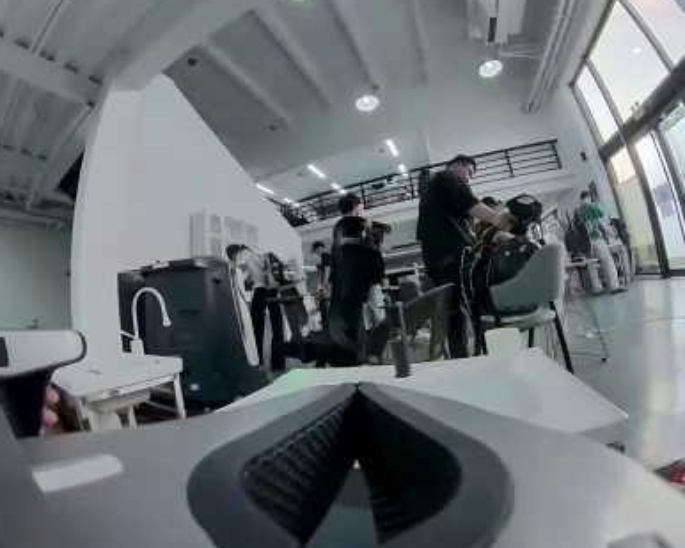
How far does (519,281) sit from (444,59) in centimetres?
625.6

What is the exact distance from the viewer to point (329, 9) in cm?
385.5

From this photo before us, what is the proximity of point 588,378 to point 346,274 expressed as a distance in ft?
4.906

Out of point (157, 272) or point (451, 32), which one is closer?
point (157, 272)

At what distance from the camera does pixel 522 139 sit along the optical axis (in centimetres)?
512.9

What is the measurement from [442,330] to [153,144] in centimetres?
342.4

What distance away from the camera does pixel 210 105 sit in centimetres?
586.1

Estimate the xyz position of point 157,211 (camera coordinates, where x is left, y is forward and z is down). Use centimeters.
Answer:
(198.6, 254.1, -62.8)

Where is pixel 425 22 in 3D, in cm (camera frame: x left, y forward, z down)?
(-154.2, 387.0, -500.4)

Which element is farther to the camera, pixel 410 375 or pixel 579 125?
pixel 579 125

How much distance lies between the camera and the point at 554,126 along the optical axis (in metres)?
4.617

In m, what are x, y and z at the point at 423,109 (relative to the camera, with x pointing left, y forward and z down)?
(-1.976, 5.808, -4.145)

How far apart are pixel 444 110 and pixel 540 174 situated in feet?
9.201

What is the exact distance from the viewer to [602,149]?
3.436 m

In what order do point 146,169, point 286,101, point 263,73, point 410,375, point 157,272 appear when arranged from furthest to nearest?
point 286,101 → point 263,73 → point 146,169 → point 157,272 → point 410,375

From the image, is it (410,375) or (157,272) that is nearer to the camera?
(410,375)

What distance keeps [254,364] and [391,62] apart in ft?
21.692

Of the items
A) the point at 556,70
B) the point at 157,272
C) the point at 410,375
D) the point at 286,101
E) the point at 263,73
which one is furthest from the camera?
the point at 286,101

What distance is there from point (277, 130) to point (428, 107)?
4288 mm

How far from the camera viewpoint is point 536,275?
3.469 feet

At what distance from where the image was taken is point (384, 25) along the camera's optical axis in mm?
4114

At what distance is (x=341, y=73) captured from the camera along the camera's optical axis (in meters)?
5.516

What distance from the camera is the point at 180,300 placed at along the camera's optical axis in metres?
1.552
